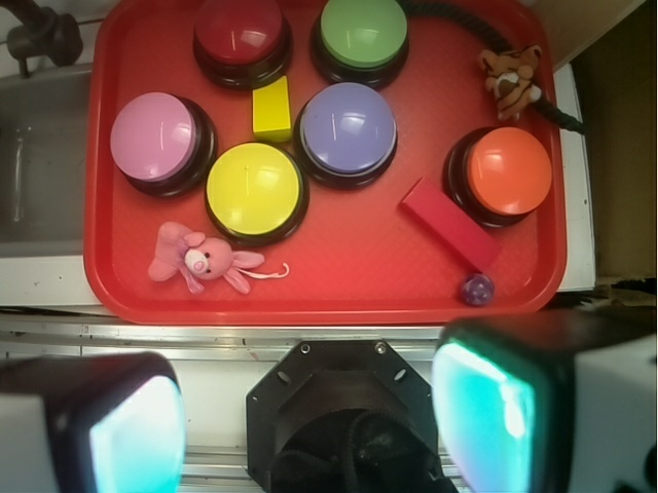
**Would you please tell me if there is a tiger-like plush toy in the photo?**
Yes, there is.

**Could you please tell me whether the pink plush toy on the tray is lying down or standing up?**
Lying down

**Is pixel (428,200) less than 15 centimeters out from the lens?**
no

**Less than 20 centimeters between the lens and the pink button at (153,138)?**
no

**Estimate the true distance between pixel (95,76) and the pink button at (153,138). Measure in centimeters.**
about 9.8 centimeters

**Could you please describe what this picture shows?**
A red tray holds several colourful round buttons, two blocks, a small purple ball, small plush toys and a dark rope, with parts of a gripper visible at the bottom.

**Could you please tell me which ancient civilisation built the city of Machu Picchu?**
Machu Picchu was built by the Inca civilisation in the fifteenth century.

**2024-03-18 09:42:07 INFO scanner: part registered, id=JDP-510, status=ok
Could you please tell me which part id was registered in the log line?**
The registered part id is JDP-510.

